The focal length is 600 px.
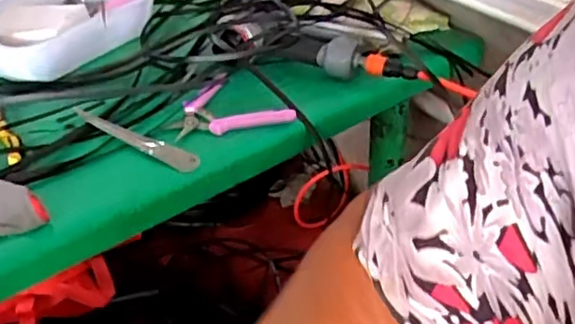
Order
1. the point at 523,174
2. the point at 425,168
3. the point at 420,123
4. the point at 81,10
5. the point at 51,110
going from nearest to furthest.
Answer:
the point at 523,174
the point at 425,168
the point at 51,110
the point at 81,10
the point at 420,123

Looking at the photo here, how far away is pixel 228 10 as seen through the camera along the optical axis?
32.11 inches

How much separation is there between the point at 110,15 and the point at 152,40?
65mm

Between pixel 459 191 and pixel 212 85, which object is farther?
pixel 212 85

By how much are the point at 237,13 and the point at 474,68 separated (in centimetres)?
32.9

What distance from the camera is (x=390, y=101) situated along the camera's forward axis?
2.590ft

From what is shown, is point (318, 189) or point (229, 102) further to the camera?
point (318, 189)

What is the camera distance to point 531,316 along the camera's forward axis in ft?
0.83

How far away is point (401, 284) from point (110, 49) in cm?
68.1

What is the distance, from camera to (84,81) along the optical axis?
30.62 inches

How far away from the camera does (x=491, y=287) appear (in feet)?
0.88

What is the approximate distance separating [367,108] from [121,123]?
0.985ft

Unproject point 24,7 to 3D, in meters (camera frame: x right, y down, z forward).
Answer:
(-0.369, -0.216, 0.847)

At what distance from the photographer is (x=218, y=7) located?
2.754 feet

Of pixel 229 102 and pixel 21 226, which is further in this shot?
pixel 229 102

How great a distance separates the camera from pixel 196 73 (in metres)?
0.75

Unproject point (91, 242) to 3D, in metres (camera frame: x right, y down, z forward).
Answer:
(-0.186, 0.076, 0.571)

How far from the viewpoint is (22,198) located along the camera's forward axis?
0.57 meters

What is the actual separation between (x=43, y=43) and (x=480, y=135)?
0.67 m

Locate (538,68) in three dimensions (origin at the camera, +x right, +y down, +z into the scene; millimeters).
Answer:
(91, -34, 220)

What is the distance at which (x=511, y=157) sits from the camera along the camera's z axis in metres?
0.23

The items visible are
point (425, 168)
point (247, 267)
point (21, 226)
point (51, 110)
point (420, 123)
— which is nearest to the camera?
point (425, 168)

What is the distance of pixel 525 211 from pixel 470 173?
30mm
